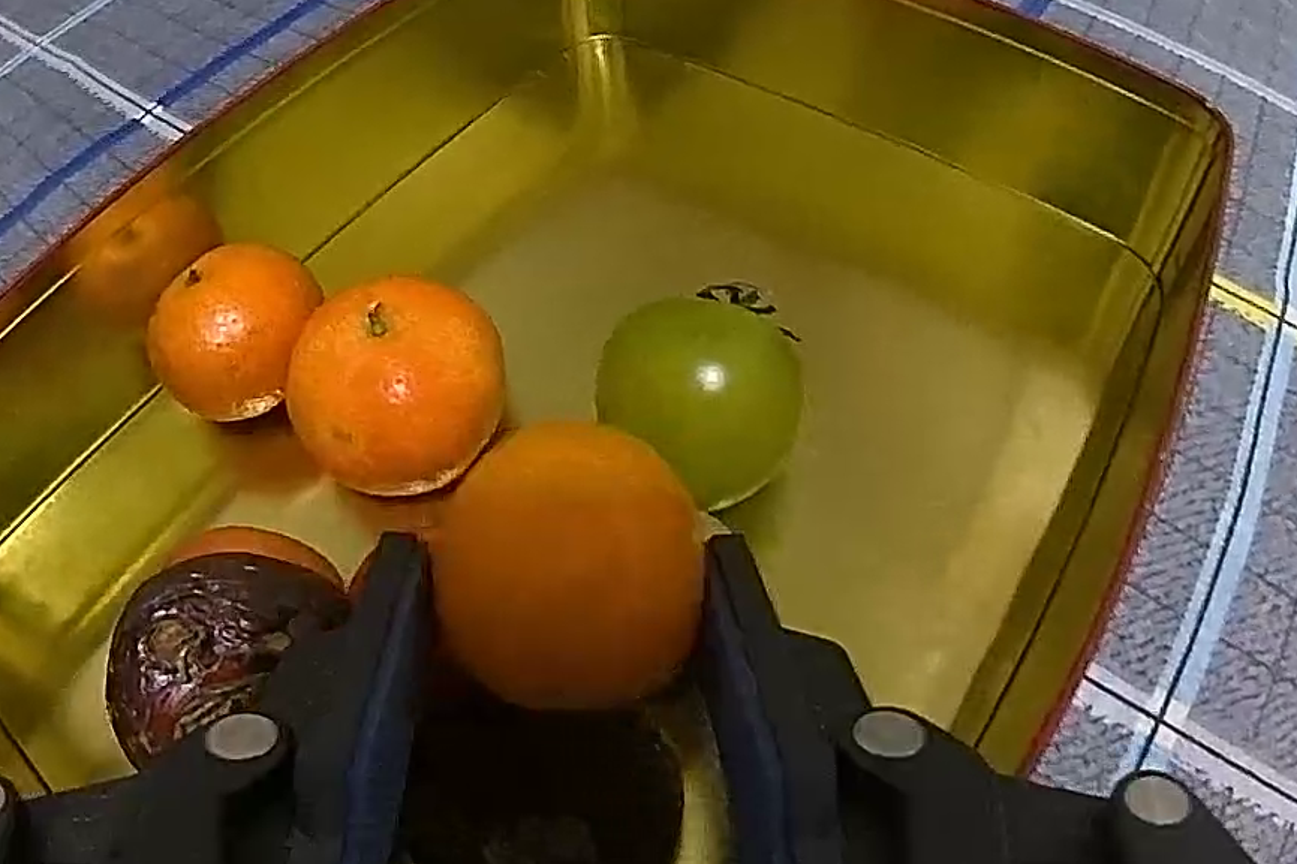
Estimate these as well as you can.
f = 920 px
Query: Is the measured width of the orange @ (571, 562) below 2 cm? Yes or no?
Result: no
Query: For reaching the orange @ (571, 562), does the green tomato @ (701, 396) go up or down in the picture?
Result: down
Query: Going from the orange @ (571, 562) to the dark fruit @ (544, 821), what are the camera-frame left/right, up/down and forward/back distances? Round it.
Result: left 0 cm, down 4 cm, forward 1 cm
